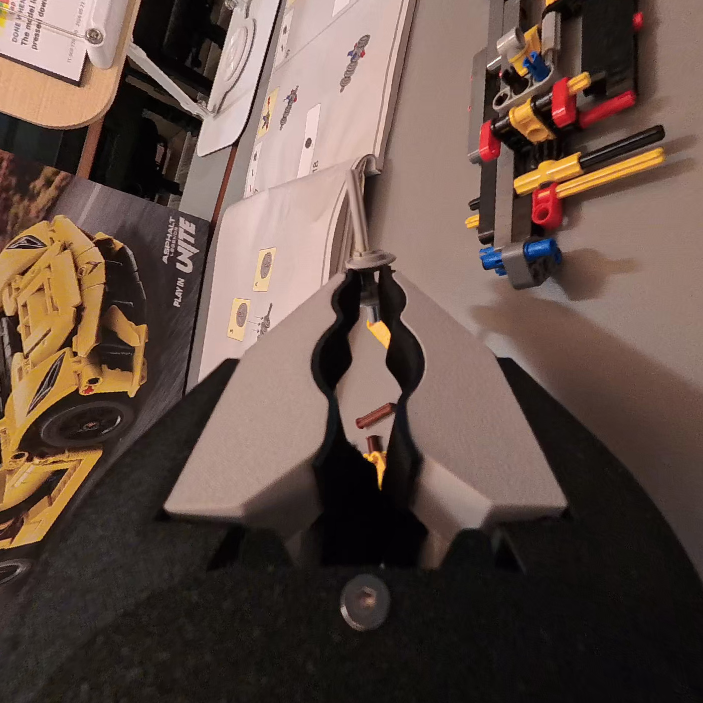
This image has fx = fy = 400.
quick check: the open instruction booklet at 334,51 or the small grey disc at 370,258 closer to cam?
Measured from the camera, the closer of the open instruction booklet at 334,51 and the small grey disc at 370,258 is the small grey disc.
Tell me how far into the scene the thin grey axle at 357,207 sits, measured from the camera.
From where the picture was taken, the thin grey axle at 357,207 is about 135 millimetres away.
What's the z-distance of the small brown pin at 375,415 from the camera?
The small brown pin at 375,415 has a depth from the camera of 194 millimetres.
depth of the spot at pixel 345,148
Looking through the camera, the spot at pixel 345,148 is about 250 millimetres away.
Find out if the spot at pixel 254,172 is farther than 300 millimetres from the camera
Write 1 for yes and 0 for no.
1
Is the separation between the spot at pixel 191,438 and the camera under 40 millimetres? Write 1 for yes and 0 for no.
0
